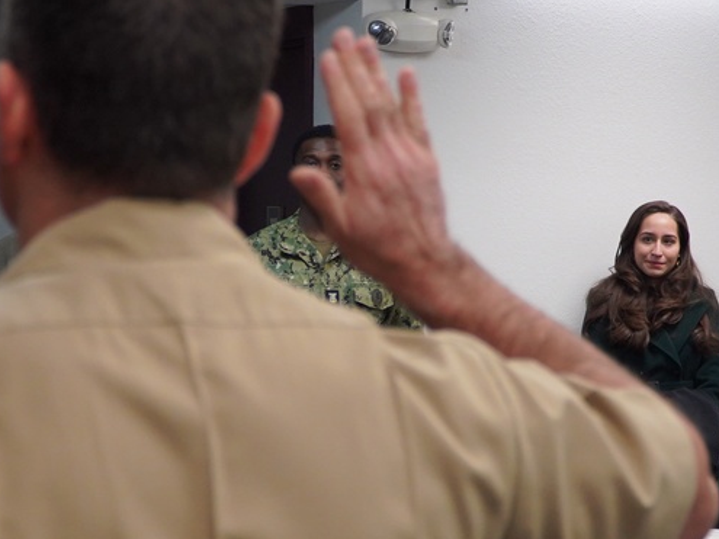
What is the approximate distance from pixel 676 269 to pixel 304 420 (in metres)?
4.47

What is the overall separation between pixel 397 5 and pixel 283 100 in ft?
2.18

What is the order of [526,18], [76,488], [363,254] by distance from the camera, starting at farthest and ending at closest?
[526,18] → [363,254] → [76,488]

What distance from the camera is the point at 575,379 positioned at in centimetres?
113

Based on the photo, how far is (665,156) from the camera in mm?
6298

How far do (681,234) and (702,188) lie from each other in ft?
3.43

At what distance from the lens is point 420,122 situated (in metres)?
1.26

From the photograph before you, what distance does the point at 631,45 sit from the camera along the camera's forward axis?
6243 millimetres

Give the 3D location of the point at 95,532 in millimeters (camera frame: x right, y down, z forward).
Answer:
(-159, 158, 943)

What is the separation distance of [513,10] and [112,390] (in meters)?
5.19

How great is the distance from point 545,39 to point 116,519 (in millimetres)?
5282

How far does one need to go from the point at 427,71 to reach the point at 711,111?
4.25 ft

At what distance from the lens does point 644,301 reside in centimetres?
530

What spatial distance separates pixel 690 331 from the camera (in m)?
5.19

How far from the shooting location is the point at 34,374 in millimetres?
959

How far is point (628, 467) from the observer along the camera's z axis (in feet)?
3.52

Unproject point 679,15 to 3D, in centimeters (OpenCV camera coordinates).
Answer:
(125, -99, 635)

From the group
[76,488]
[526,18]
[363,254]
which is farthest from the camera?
[526,18]

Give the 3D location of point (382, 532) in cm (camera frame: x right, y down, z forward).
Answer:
(2, 17, 102)

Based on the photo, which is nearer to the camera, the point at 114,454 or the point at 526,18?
the point at 114,454

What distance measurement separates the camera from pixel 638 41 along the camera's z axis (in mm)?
6257

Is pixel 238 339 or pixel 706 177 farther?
pixel 706 177

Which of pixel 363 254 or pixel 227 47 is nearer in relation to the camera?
pixel 227 47
